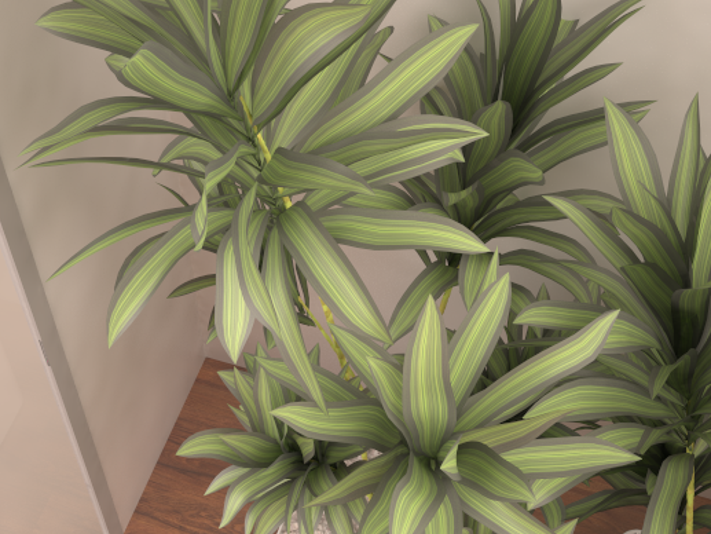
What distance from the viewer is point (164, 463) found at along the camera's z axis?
3.18 meters

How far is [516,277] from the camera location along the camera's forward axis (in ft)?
8.94

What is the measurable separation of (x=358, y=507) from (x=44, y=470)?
0.72 metres

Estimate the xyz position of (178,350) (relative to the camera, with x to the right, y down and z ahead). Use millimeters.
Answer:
(-459, 213, 3127)

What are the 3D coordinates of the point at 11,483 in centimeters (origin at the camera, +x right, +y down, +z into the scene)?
(-66, 41, 227)

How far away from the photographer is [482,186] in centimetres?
206

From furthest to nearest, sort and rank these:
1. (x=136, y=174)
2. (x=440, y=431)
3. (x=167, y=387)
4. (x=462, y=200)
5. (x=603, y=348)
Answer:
(x=167, y=387), (x=136, y=174), (x=462, y=200), (x=603, y=348), (x=440, y=431)

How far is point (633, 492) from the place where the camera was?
244 cm

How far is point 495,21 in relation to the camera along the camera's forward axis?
87.6 inches

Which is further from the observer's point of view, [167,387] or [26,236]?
[167,387]

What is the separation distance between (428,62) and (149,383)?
61.2 inches

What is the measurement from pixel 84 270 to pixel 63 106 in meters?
0.38

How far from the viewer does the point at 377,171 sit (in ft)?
5.39

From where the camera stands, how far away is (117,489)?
292 centimetres

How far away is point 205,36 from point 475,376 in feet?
2.03

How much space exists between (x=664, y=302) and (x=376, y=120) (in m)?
0.54

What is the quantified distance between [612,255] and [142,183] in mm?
1094

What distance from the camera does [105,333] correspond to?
2.59 meters

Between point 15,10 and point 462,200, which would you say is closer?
point 15,10

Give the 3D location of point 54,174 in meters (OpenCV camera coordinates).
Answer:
(-0.54, -0.17, 2.17)

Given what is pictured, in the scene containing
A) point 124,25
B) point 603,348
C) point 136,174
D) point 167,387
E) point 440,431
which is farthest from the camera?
point 167,387

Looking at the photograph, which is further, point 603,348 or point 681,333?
point 681,333

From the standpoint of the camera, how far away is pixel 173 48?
1.60m
